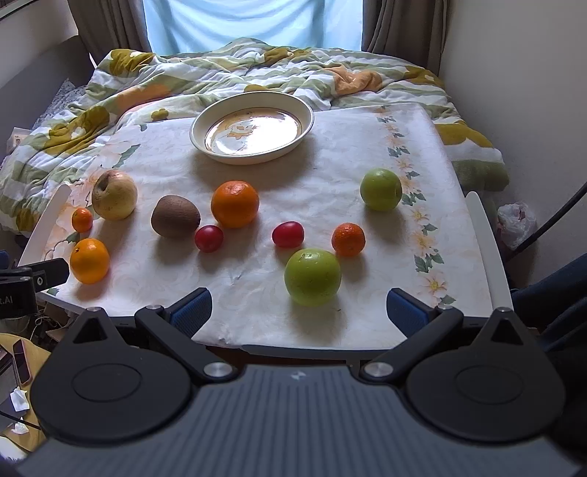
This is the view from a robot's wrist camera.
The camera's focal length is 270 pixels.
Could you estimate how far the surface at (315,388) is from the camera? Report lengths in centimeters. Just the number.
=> 5.1
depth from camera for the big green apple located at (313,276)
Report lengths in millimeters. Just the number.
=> 232
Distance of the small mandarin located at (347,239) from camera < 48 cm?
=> Yes
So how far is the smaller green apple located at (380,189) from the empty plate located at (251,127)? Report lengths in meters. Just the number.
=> 0.245
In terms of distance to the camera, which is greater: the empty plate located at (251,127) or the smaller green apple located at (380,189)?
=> empty plate
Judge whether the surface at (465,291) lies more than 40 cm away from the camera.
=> No
